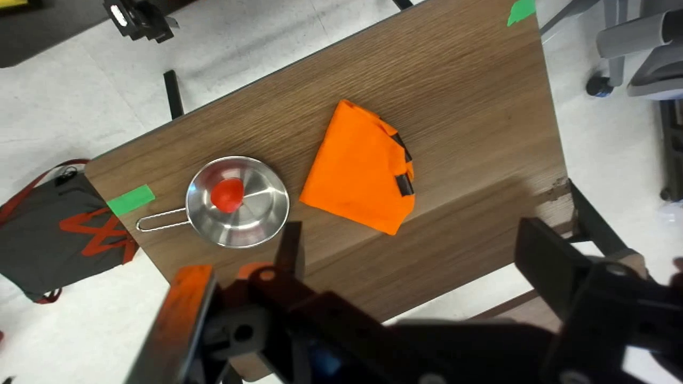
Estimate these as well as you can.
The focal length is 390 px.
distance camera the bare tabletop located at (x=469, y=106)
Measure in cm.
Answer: Approximately 56.0 centimeters.
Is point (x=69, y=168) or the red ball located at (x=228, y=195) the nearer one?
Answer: The red ball located at (x=228, y=195).
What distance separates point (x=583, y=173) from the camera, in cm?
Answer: Approximately 142.3 centimeters.
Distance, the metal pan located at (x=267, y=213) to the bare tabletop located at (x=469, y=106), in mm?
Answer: Approximately 329 millimeters.
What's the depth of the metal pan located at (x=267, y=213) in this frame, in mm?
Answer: Approximately 571 millimeters.
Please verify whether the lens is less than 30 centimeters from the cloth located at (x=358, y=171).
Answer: No.
